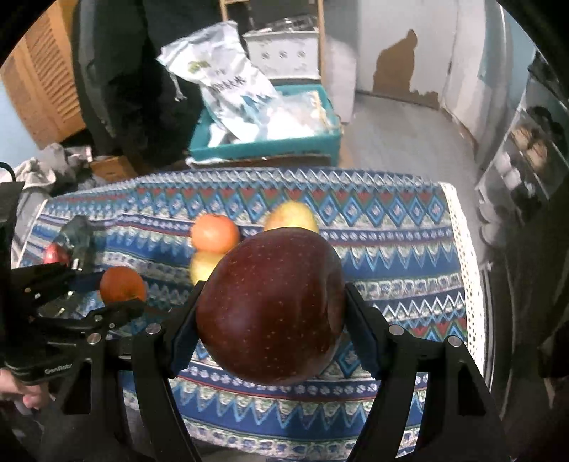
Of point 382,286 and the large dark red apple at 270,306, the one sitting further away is point 382,286.
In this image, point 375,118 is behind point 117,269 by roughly 91 cm.
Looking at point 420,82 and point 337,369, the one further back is point 420,82.
